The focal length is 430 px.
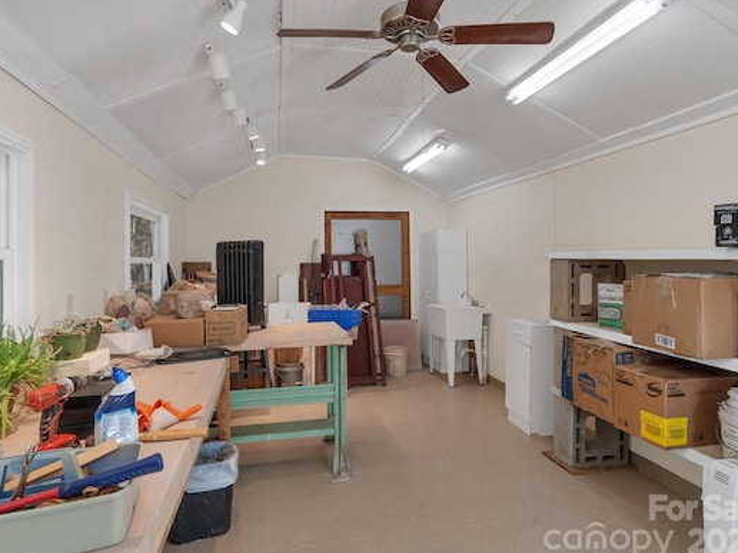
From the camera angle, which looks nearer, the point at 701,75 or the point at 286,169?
the point at 701,75

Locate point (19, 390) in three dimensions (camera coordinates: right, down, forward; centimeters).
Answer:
(-115, 38, 132)

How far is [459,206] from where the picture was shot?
229 inches

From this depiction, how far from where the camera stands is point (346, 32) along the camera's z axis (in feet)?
6.35

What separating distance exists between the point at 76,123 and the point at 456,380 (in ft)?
14.8

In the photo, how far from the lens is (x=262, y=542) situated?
7.32 feet

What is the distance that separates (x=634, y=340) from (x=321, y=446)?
232 centimetres

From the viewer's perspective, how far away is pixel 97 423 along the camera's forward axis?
1.14 meters

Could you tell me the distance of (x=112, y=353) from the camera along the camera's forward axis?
224 cm

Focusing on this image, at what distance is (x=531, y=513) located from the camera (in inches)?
101

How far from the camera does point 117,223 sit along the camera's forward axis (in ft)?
9.68

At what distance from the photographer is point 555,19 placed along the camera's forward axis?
2.35 metres

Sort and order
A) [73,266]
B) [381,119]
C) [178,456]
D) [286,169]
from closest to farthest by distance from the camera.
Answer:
[178,456], [73,266], [381,119], [286,169]

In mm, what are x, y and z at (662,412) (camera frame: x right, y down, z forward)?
(1481, 688, 2278)

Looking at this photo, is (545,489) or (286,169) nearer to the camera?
(545,489)

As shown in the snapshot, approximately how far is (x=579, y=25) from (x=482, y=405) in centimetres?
335

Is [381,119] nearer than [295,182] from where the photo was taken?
Yes

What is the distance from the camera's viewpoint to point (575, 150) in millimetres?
3570

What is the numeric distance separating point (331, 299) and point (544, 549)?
139 inches

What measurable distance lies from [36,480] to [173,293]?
205 centimetres

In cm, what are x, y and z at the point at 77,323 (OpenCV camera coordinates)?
(-140, 23, 194)

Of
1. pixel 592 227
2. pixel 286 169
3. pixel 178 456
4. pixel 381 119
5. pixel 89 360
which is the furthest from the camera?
pixel 286 169

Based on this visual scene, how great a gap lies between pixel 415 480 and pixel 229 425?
1.29m
